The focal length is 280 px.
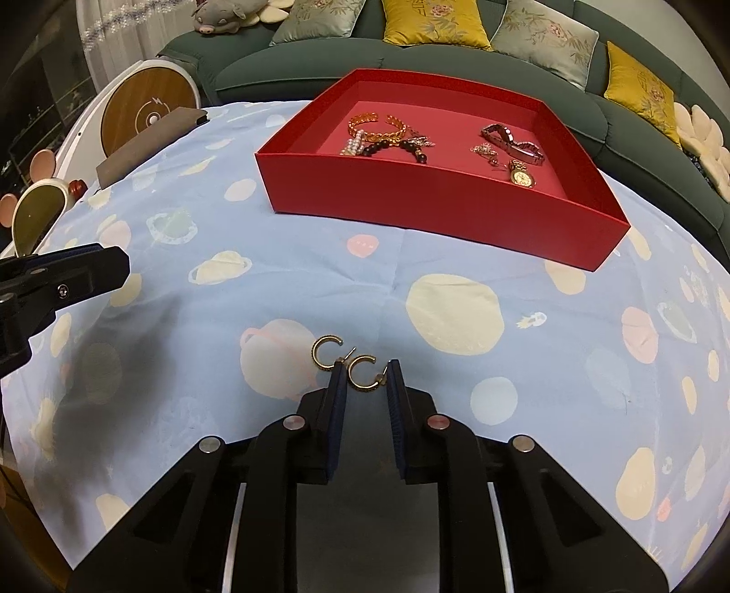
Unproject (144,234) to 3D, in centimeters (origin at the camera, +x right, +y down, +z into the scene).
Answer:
(-19.8, -5.6, 19.0)

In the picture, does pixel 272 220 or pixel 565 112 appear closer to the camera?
pixel 272 220

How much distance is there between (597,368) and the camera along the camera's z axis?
0.388 feet

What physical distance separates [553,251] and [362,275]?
126 millimetres

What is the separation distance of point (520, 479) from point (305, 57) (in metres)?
1.07

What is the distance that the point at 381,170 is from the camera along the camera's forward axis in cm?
14.0

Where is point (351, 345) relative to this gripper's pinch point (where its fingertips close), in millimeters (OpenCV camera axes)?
(-8, -12, 6)

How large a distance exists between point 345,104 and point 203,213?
19.8cm

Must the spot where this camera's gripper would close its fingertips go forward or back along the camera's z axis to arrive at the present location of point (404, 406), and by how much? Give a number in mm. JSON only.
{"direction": "back", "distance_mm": 39}

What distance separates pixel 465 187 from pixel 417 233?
0.05 metres

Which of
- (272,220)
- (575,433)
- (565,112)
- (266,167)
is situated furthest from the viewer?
(565,112)

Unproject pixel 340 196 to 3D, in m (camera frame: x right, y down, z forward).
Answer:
(-0.015, -0.061, 0.163)

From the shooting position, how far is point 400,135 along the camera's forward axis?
24.2 centimetres

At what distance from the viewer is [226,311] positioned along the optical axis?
147 millimetres

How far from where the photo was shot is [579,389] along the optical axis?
0.11m

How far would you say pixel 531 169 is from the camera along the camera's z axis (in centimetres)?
21.9

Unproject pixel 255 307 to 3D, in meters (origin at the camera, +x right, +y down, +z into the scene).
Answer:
(-0.062, 0.006, 0.148)

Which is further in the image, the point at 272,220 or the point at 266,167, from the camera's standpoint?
the point at 272,220

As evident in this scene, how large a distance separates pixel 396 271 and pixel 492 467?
11.5cm

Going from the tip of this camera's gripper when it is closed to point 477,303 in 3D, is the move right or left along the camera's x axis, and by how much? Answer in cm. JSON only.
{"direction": "right", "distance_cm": 5.9}

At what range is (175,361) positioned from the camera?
130 mm

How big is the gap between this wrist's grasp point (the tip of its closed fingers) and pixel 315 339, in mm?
31

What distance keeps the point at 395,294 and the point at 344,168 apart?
75mm

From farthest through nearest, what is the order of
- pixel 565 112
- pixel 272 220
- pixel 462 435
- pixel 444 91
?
pixel 565 112 → pixel 444 91 → pixel 272 220 → pixel 462 435

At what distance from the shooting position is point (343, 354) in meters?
0.13

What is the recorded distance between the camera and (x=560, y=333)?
132 mm

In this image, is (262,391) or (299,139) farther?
(299,139)
